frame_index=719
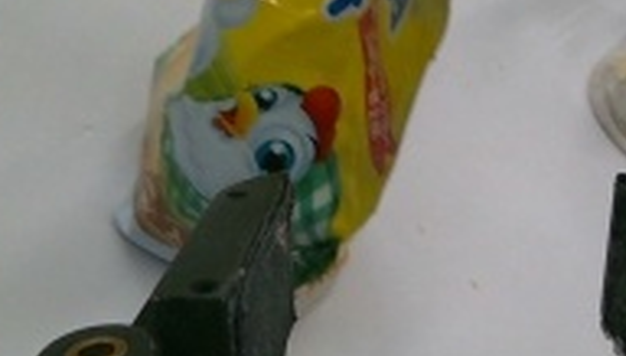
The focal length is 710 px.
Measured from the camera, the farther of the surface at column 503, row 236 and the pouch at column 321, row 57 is the surface at column 503, row 236.
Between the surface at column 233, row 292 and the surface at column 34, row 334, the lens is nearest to the surface at column 233, row 292.
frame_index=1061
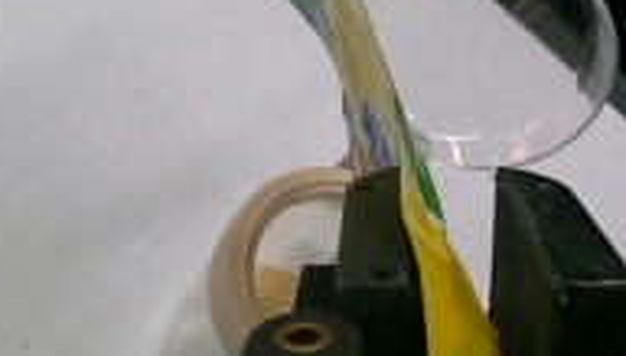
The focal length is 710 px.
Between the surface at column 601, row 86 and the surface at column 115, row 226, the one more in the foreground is the surface at column 601, row 86.
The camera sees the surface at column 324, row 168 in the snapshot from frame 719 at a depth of eighteen centimetres.
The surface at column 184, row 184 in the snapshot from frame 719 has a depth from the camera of nineteen centimetres.
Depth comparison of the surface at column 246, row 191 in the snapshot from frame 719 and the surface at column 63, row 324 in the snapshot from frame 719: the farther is the surface at column 63, row 324 in the snapshot from frame 719.
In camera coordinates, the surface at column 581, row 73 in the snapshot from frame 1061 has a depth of twenty centimetres.
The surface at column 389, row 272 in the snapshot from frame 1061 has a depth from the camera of eight centimetres.
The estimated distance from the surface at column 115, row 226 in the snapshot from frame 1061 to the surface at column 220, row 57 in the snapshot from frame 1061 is eleven centimetres.
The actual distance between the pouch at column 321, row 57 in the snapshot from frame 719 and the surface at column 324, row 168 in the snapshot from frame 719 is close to three centimetres.
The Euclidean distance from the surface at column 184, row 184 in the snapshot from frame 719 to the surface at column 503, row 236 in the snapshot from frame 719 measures fourteen centimetres.
